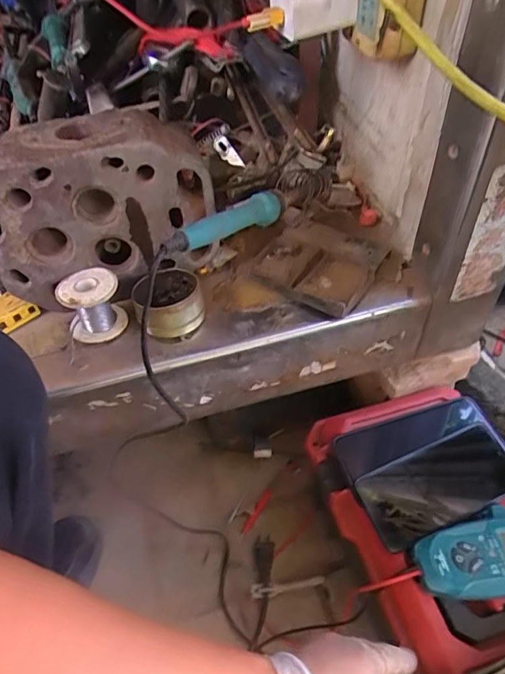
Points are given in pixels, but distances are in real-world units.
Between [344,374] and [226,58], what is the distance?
36.8cm

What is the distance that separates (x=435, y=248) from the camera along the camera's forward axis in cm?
45.2

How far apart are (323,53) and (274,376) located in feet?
1.246

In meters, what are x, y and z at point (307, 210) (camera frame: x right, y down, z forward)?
(0.060, -0.137, 0.517)

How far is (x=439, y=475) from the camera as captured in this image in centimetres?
72.3

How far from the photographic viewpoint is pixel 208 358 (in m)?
0.444

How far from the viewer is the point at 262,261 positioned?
19.68 inches

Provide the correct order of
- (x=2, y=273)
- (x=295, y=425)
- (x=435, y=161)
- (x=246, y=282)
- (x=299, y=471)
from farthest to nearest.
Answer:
(x=295, y=425)
(x=299, y=471)
(x=246, y=282)
(x=2, y=273)
(x=435, y=161)

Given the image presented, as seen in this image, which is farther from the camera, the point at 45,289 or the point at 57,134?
the point at 45,289

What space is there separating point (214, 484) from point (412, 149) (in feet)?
1.626

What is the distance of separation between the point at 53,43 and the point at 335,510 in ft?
2.040

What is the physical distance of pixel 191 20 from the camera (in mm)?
524

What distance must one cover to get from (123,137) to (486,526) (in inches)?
18.07

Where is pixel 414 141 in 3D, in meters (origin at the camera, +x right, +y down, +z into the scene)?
(0.141, -0.170, 0.418)

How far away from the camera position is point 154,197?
1.392ft

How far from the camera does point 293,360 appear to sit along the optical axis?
1.577 feet

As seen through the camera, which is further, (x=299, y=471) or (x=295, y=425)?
(x=295, y=425)

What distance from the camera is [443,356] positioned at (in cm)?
55.4

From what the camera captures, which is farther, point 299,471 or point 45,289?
point 299,471

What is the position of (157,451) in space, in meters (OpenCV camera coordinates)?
(-0.145, 0.174, 0.718)

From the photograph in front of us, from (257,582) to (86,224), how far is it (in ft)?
1.503

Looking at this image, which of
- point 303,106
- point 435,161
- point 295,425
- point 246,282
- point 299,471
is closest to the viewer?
point 435,161

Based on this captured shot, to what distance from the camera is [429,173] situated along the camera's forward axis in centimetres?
41.7
